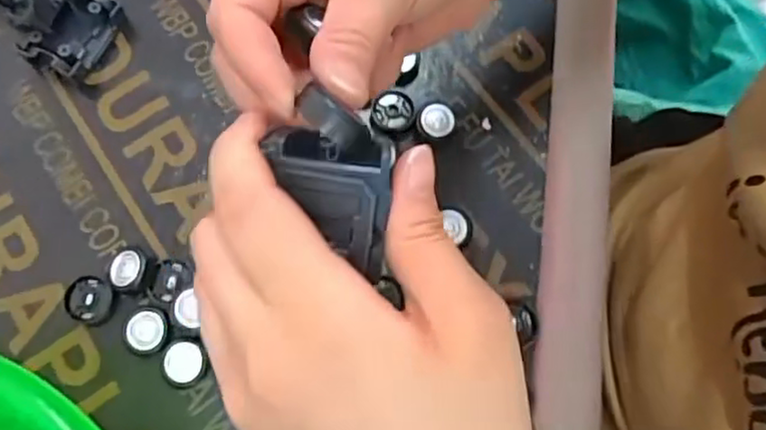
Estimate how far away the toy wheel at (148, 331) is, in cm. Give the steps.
Opposite edges: (146, 307), (146, 356)
Real size ≈ 2.4 cm
Apparent size = 356 − 307 = 49 px
Focal length ≈ 670 px
Distance from the camera = focal length × real size ÷ apparent size = 670 × 2.4 ÷ 49 = 32.8 cm
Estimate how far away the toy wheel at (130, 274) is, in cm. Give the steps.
Opposite edges: (128, 247), (128, 295)
Real size ≈ 2.4 cm
Apparent size = 295 − 247 = 48 px
Distance from the camera = focal length × real size ÷ apparent size = 670 × 2.4 ÷ 48 = 33.5 cm
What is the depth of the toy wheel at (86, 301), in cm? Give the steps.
Opposite edges: (63, 301), (116, 301)
Real size ≈ 2.7 cm
Apparent size = 116 − 63 = 53 px
Distance from the camera = focal length × real size ÷ apparent size = 670 × 2.7 ÷ 53 = 34.1 cm
